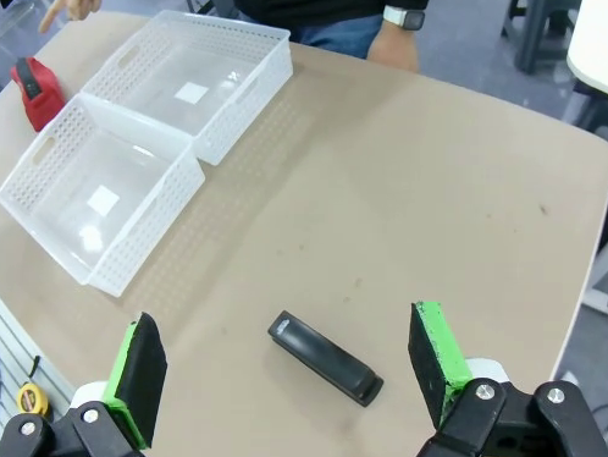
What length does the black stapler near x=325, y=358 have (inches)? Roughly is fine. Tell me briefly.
Lengthwise, the black stapler near x=325, y=358 comes in at around 5 in.
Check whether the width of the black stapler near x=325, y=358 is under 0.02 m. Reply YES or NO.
NO
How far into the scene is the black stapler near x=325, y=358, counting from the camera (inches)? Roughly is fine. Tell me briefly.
In camera coordinates, the black stapler near x=325, y=358 has a depth of 15 in.
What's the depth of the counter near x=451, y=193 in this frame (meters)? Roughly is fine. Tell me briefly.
From the lens, the counter near x=451, y=193 is about 0.49 m away.
